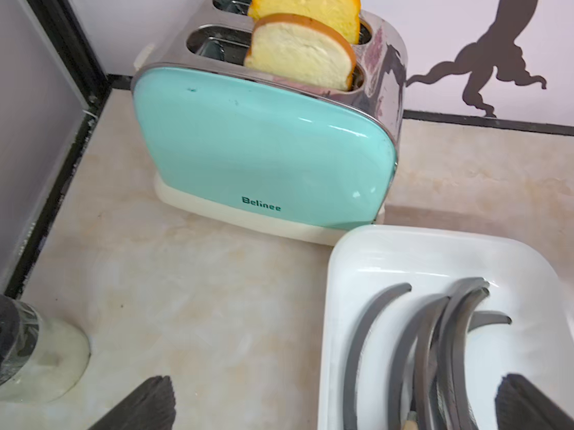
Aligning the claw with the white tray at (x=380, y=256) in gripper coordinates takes 2.2 inches right and 5.4 inches down.
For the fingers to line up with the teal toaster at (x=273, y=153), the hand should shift 1.9 inches left.
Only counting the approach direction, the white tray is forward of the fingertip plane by 10.1 inches.
